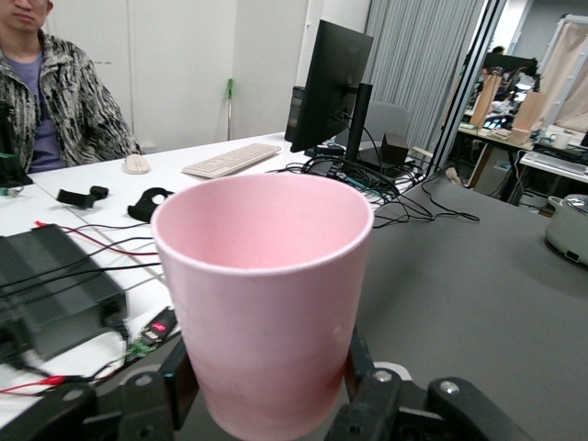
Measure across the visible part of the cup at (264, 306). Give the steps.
True size ≈ 5.4 cm
Opposite edges: (175, 306), (357, 306)
Size in pixels = 357 − 175 = 182 px
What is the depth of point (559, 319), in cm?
71.6
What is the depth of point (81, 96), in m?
1.318
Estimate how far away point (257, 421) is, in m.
0.119
